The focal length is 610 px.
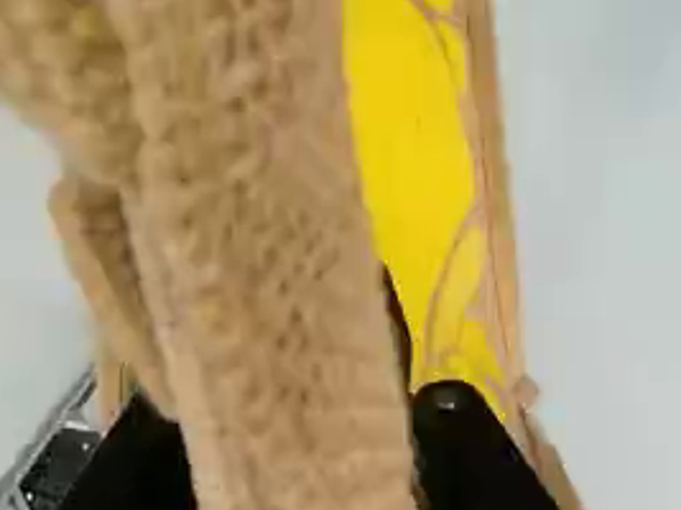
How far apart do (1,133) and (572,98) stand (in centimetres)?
82.7

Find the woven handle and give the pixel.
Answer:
(230, 14)

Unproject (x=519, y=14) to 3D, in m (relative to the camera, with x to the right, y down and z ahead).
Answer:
(0.244, -0.330, 0.805)

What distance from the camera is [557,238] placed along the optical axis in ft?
3.02

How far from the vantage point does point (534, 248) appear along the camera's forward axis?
0.92 m

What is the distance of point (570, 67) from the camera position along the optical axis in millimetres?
832

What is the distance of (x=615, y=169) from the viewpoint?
34.82 inches

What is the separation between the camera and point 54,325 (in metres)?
0.96

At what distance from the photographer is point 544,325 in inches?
38.00

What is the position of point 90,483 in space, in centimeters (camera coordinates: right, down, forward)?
(-4.4, 3.9, 11.3)

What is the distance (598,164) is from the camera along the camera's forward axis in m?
0.88

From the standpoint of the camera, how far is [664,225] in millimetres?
915
